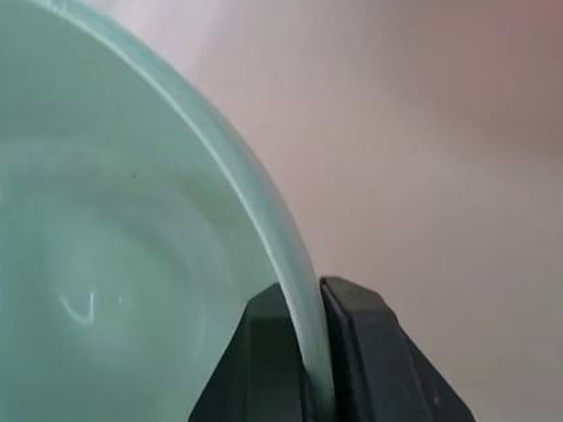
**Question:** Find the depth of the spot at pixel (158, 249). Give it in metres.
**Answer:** 0.120 metres

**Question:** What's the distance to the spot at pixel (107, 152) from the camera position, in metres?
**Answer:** 0.114 metres

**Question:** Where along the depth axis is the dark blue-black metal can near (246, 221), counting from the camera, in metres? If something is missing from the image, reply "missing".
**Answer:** missing

